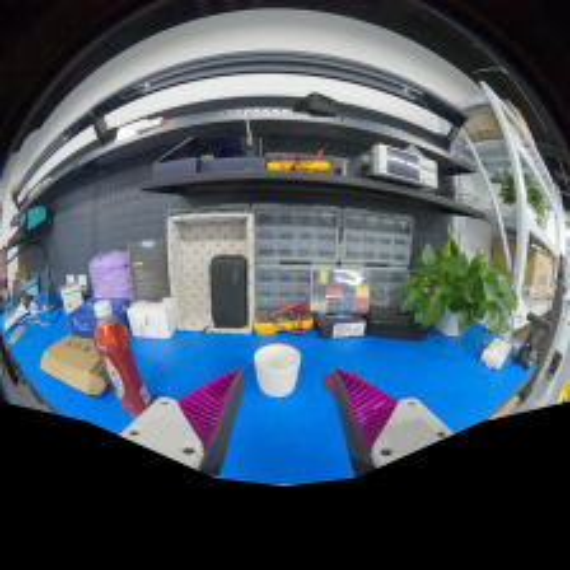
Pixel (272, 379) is 5.8cm above the table.
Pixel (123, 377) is 10.2cm above the table.
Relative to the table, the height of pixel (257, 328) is 2.5cm.
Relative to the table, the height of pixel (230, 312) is 6.7cm.
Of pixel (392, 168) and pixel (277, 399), pixel (277, 399) is lower.
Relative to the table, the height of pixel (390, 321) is 6.0cm.
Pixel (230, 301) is 10.3cm above the table.
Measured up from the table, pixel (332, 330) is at 2.6cm.
